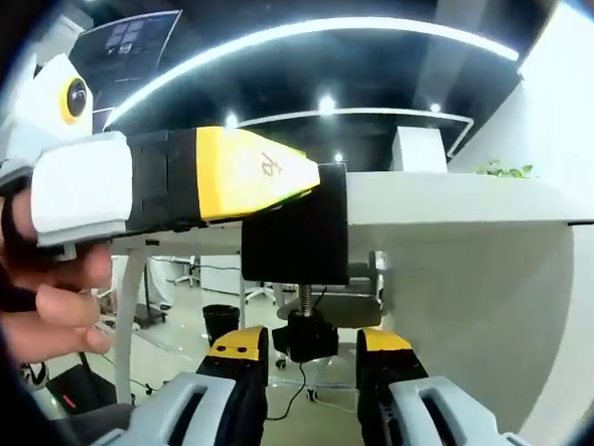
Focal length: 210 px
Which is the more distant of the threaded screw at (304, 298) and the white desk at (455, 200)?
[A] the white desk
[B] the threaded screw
[B]
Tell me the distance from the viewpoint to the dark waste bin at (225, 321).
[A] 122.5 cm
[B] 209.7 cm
[A]
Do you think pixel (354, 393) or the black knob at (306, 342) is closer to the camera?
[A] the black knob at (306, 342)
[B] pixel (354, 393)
[A]
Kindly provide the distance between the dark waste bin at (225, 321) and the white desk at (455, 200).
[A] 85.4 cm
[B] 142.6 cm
[B]
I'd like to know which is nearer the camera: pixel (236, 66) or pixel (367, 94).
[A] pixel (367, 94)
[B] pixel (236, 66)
[B]
